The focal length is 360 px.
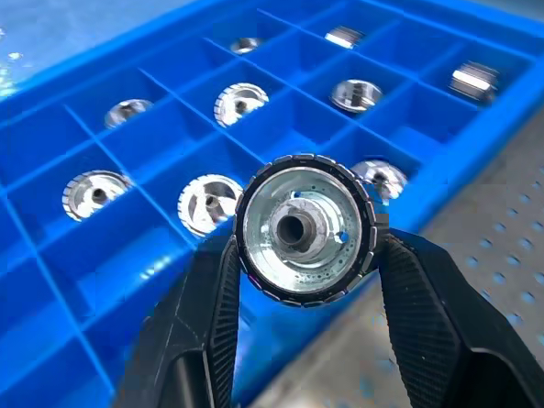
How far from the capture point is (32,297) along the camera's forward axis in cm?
18.2

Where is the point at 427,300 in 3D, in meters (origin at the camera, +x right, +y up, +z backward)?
(0.030, -0.019, -0.070)

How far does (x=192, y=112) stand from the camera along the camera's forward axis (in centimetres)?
23.0

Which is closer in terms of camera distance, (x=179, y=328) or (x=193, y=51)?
(x=179, y=328)

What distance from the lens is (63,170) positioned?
209 mm

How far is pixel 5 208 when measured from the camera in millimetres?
197

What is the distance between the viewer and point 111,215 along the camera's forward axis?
0.190 meters

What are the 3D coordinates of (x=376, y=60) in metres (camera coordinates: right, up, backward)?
(0.078, 0.107, -0.269)

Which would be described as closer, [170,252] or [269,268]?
[269,268]

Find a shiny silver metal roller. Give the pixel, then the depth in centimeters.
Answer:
(308, 229), 9.4 centimeters

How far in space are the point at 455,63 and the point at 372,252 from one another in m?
0.207

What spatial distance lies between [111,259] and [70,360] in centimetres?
6.6

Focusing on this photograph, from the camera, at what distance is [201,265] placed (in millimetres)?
80

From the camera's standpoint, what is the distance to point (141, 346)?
62 millimetres

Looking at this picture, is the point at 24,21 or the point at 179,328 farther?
the point at 24,21

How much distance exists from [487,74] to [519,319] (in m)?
0.149

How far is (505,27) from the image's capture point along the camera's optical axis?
226mm

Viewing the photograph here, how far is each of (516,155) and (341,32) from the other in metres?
0.152
